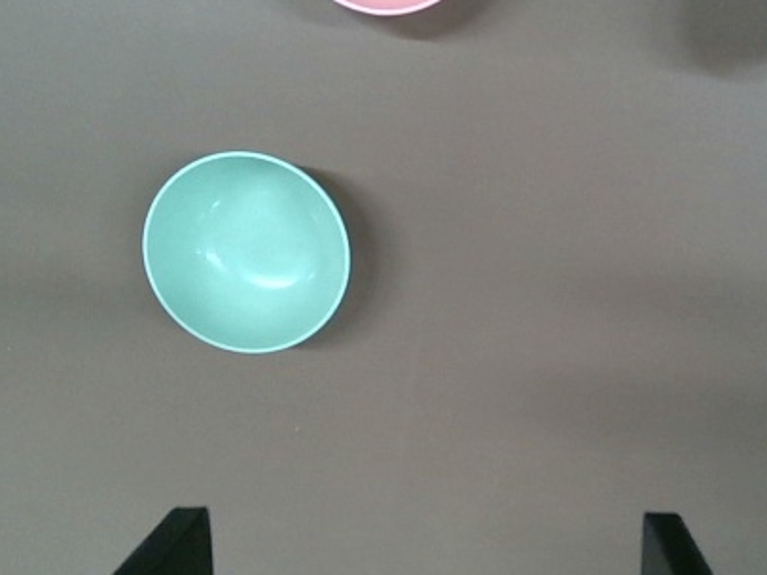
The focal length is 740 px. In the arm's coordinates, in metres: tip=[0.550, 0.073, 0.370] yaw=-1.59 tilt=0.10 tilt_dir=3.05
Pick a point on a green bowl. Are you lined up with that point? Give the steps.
Green bowl: pixel (245, 252)
Spot straight below the gripper: (465, 235)
Error right in the image ≈ -0.159 m
Error up in the image ≈ -0.010 m
Image right, in the arm's axes = (cos(yaw), sin(yaw)) = (cos(-1.59), sin(-1.59)) = (-0.019, -1.000)
Image up, in the arm's axes = (-sin(yaw), cos(yaw)) = (1.000, -0.019)
Move = error right × image right + error up × image up = -0.159 × (-0.019, -1.000) + (-0.010) × (1.000, -0.019) = (-0.007, 0.159) m
Target = tip + move = (0.550, 0.073) + (-0.007, 0.159) = (0.543, 0.232) m
Distance to move = √((-0.007)² + 0.159²) = 0.159 m
Lined up (within 0.02 m)? 0.159 ≥ 0.02, so no
